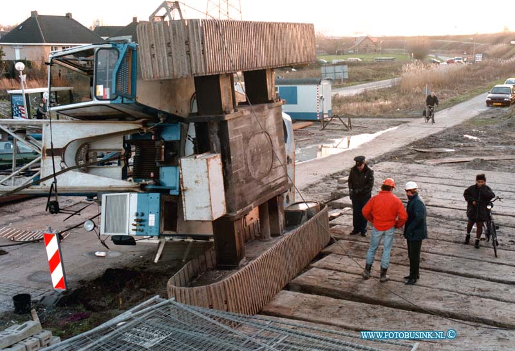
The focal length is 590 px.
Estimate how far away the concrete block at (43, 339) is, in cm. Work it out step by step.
Opposite edges: (32, 336), (52, 336)
Actual size ≈ 20.3 cm
Size in the image = 52 - 32 = 20 px
Depth = focal length * actual size / size in the image = 590 * 20.3 / 20 = 598.9 cm
